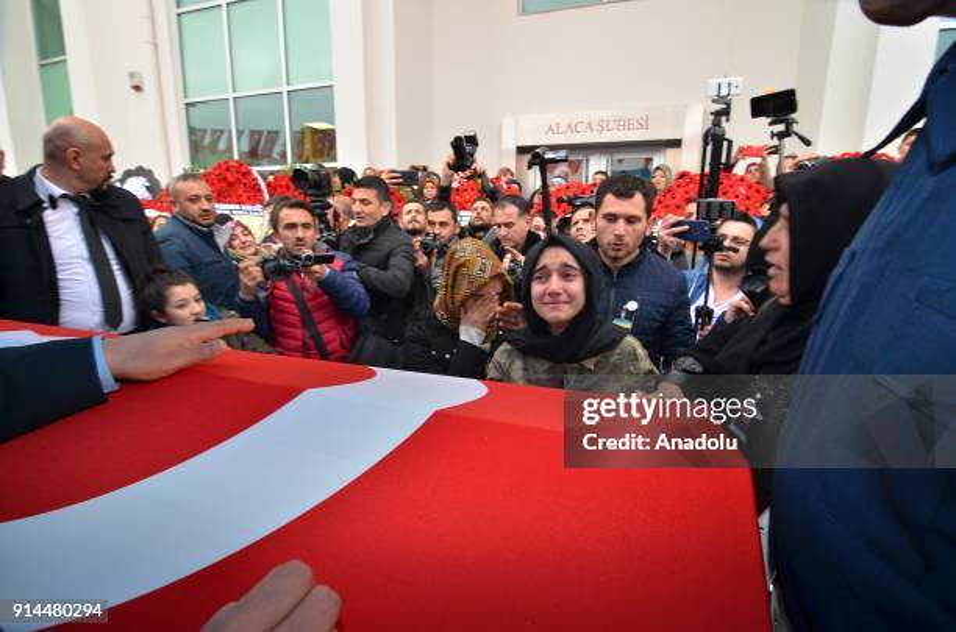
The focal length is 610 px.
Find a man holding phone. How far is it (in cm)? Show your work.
Position in the image: (303, 291)
Opposite edges: (277, 206), (324, 359)
Apparent span = sqrt((324 - 277)**2 + (359 - 206)**2) = 160 px
True span ~ 70.3 cm
Depth = focal length * true span / apparent span = 610 * 70.3 / 160 = 268.0 cm
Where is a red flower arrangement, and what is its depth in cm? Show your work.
Position in the image: (727, 191)
Opposite edges: (655, 197), (769, 191)
Apparent span = sqrt((769 - 655)**2 + (197 - 191)**2) = 114 px
True span ~ 77.9 cm
Depth = focal length * true span / apparent span = 610 * 77.9 / 114 = 416.8 cm
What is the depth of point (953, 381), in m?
0.912
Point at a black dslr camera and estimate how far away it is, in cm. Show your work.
Position in the image: (292, 262)
Opposite edges: (263, 267), (335, 256)
Apparent span = sqrt((335 - 263)**2 + (267 - 256)**2) = 73 px
True span ~ 30.2 cm
Depth = focal length * true span / apparent span = 610 * 30.2 / 73 = 252.4 cm
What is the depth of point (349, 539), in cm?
94.8
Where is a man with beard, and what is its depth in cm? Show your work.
Position in the image: (639, 272)
Opposite edges: (609, 178), (669, 365)
Apparent span = sqrt((669 - 609)**2 + (365 - 178)**2) = 196 px
True span ~ 81.8 cm
Depth = focal length * true span / apparent span = 610 * 81.8 / 196 = 254.6 cm
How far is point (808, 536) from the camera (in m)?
1.067
